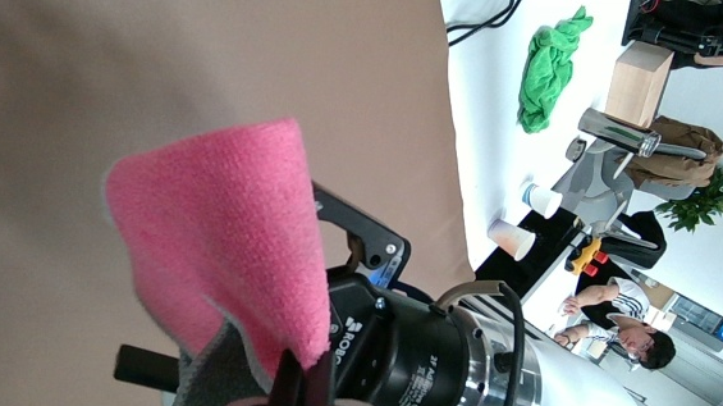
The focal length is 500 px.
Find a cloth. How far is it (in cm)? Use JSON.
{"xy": [549, 69], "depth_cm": 91.5}
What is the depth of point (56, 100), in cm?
38.6
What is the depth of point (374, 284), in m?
0.252
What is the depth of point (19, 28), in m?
0.347
